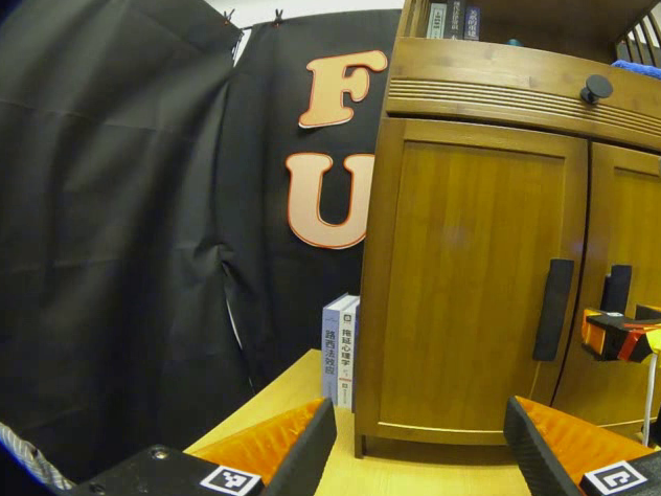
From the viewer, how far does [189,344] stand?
0.934m

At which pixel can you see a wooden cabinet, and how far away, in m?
(477, 277), 0.376 m

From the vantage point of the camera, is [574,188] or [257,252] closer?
[574,188]

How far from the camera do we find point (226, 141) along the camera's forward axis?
1039 millimetres

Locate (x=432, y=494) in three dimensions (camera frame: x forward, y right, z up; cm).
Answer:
(37.5, 12.1, -44.5)

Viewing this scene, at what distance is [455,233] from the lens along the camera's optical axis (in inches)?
14.98

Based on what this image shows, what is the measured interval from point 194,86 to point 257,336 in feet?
3.137

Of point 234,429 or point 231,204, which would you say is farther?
point 231,204

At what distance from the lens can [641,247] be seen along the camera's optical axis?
29.5 centimetres

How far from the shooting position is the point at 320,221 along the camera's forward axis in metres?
1.027

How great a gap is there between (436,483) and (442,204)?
50.3 centimetres

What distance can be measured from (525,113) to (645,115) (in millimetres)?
198

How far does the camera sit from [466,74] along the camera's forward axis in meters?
0.366

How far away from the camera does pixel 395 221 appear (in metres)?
0.399

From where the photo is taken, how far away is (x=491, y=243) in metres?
0.368

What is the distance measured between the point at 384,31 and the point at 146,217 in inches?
39.28

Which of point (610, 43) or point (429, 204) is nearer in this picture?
point (429, 204)

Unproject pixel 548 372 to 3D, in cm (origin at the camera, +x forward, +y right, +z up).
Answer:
(35.3, 28.2, -19.8)
